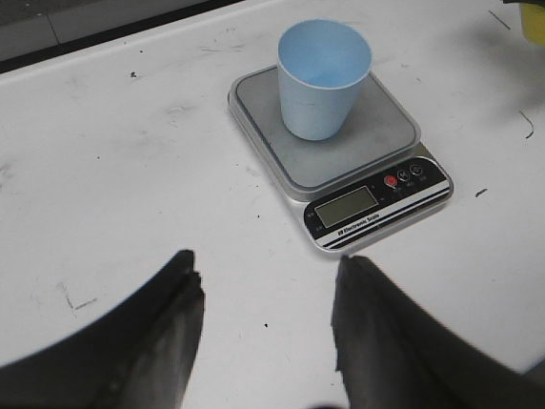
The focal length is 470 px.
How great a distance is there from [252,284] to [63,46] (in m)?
0.344

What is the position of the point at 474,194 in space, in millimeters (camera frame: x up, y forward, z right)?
(10, 446, 193)

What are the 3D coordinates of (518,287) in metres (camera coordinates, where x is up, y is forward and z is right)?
(-0.070, 0.401, 0.209)

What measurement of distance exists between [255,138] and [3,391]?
0.374 metres

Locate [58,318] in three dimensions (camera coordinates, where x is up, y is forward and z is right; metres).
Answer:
(-0.088, 0.371, -0.165)

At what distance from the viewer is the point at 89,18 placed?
0.498 metres

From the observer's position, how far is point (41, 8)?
45.2cm

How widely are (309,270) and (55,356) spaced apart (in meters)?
0.335

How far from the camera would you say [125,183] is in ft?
1.422

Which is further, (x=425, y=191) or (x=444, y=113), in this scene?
(x=444, y=113)

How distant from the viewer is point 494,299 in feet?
1.296

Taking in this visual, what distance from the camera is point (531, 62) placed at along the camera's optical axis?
538 millimetres

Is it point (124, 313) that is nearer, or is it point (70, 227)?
point (124, 313)

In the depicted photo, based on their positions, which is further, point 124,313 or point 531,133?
point 531,133

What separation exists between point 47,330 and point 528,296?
1.272ft

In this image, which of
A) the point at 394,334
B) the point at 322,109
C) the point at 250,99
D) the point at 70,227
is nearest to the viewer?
the point at 394,334

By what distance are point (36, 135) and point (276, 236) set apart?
0.833 feet

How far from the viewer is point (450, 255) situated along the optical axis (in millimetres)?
413

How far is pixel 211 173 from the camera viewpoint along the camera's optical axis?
44.2cm

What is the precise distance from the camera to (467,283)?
1.316 ft

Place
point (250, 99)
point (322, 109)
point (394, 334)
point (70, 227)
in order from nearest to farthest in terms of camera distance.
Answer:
point (394, 334) < point (322, 109) < point (70, 227) < point (250, 99)

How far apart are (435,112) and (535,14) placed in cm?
12.5

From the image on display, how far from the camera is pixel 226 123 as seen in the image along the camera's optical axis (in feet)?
1.553
